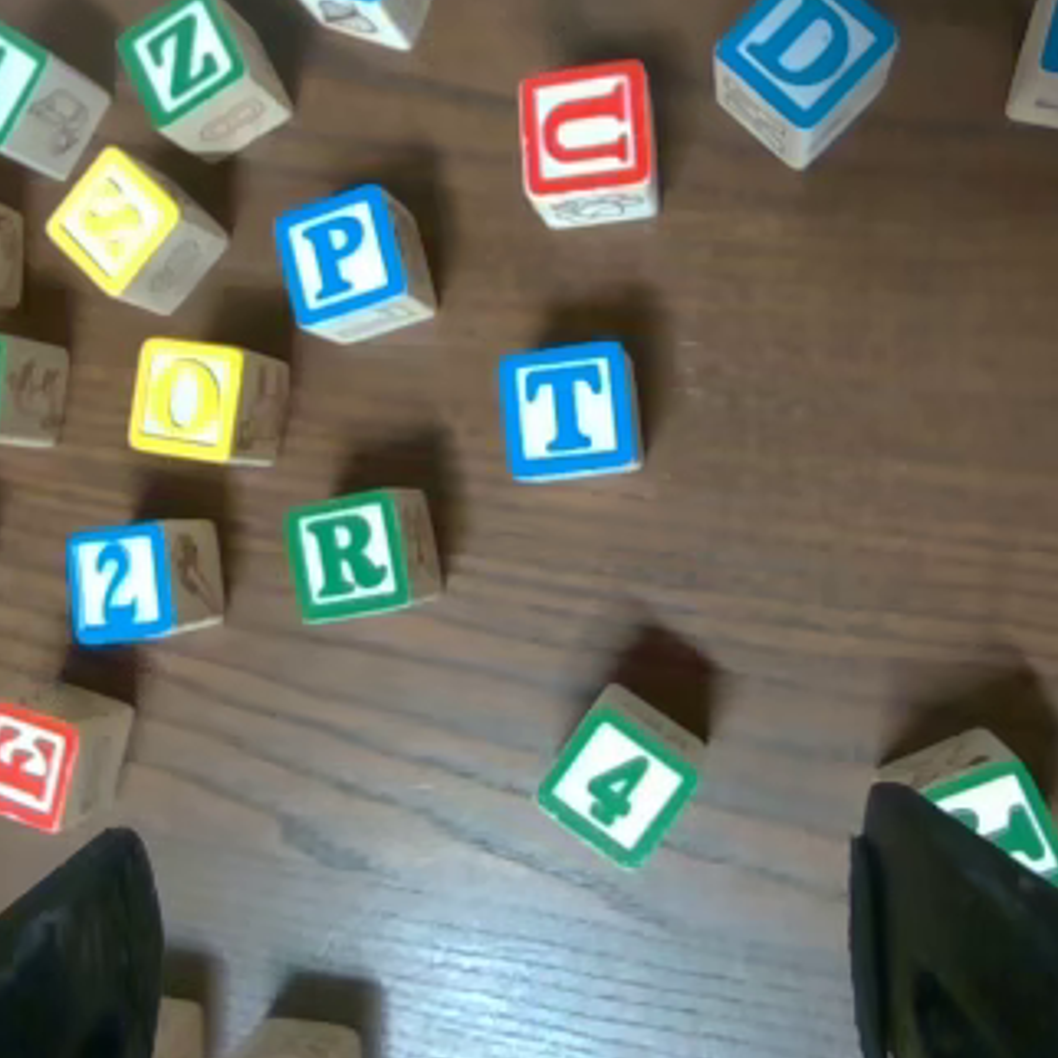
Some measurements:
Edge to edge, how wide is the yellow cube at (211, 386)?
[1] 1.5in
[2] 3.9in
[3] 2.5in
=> 1
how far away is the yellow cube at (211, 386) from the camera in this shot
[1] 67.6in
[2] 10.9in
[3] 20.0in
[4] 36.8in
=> 2
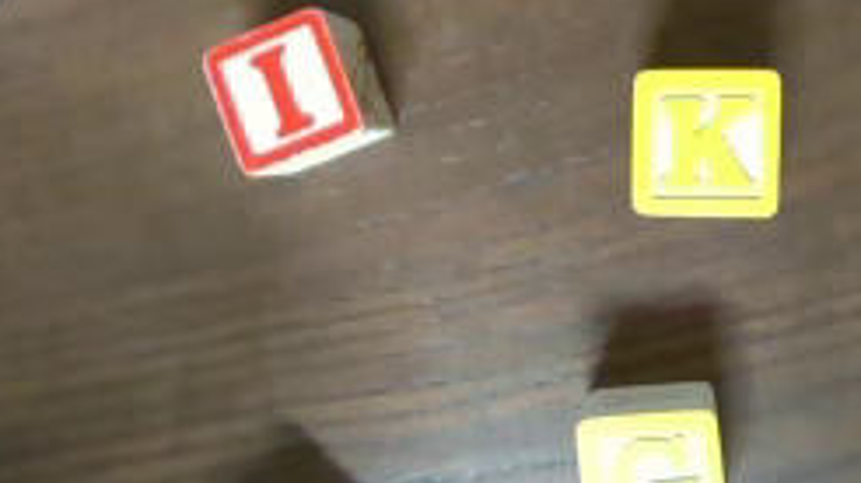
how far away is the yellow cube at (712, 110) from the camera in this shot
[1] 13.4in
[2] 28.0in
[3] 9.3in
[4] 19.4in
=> 3
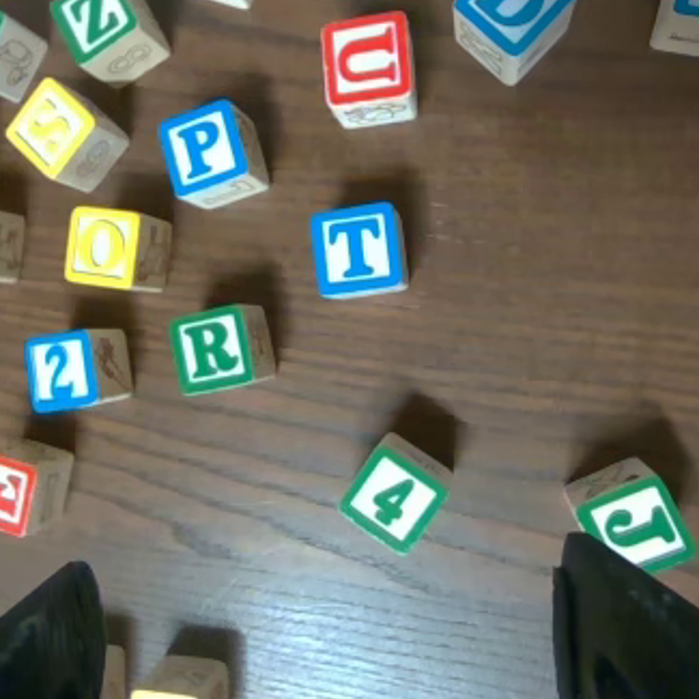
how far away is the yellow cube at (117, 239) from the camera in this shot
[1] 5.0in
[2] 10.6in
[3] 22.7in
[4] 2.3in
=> 2
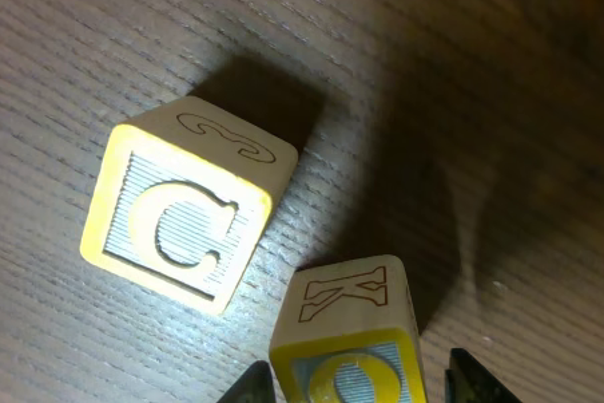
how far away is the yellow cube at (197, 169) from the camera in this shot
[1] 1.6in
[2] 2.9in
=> 2
